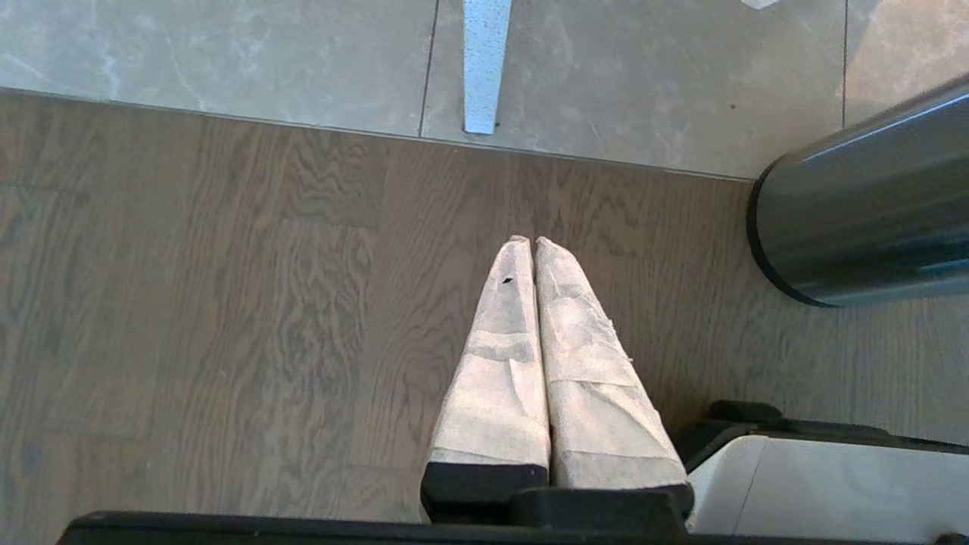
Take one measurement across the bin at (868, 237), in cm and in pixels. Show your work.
Physical span ≈ 21.5 cm
Opposite edges: (854, 125), (876, 300)
Span in the image = √((876 − 854)² + (300 − 125)²) = 176 px
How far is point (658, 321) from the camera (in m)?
0.678
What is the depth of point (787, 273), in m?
0.665
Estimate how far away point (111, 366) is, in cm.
64.4
